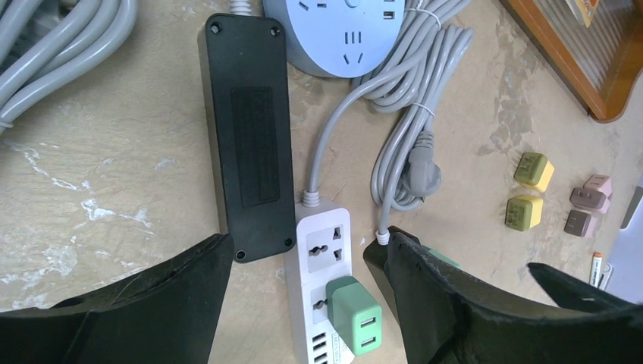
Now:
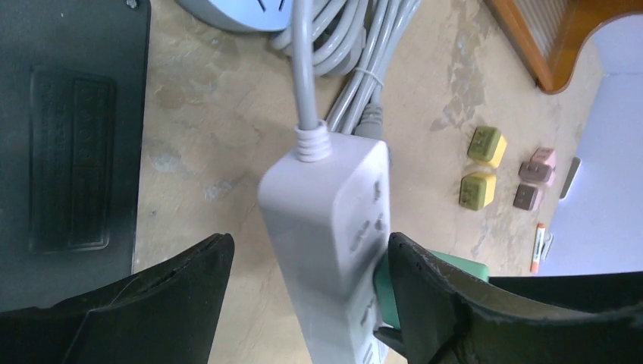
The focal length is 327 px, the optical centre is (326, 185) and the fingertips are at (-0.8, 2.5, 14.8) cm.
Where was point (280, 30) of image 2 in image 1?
[355, 77]
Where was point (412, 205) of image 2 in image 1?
[458, 223]
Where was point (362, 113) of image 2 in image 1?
[416, 139]
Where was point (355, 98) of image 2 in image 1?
[410, 127]
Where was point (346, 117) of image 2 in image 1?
[402, 142]
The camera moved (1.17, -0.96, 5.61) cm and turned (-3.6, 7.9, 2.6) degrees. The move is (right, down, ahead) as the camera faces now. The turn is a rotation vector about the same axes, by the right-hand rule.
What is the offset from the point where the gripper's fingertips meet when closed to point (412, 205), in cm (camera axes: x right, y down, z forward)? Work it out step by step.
Match in image 1: (458, 223)
Lens distortion: small
Without the rotation = (458, 223) rotated by (3.6, -7.9, -2.6) degrees = (409, 196)
Disparity in y = 196 - 205 = -9 px, too small to triangulate
Depth: about 35.9 cm
Right of the camera = (x - centre x) * depth / focal length = (412 - 326) * 35.9 / 327 = 9.4 cm
Down from the camera = (y - centre y) * depth / focal length = (205 - 185) * 35.9 / 327 = 2.2 cm
From the fingertips = (right, down, depth) - fingertips = (9.4, 2.2, 35.9) - (-0.8, 2.5, 14.8) = (10.2, -0.3, 21.1) cm
Between the fingers? no
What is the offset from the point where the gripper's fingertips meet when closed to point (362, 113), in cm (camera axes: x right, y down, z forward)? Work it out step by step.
Match in image 1: (416, 139)
Lens distortion: small
Without the rotation = (416, 139) rotated by (3.6, -7.9, -2.6) degrees = (367, 116)
Disparity in x = 367 - 362 = 5 px, too small to triangulate
Depth: about 23.8 cm
Right of the camera = (x - centre x) * depth / focal length = (362 - 326) * 23.8 / 327 = 2.6 cm
Down from the camera = (y - centre y) * depth / focal length = (113 - 185) * 23.8 / 327 = -5.2 cm
From the fingertips = (right, down, depth) - fingertips = (2.6, -5.2, 23.8) - (-0.8, 2.5, 14.8) = (3.4, -7.7, 9.0) cm
Between the fingers? no
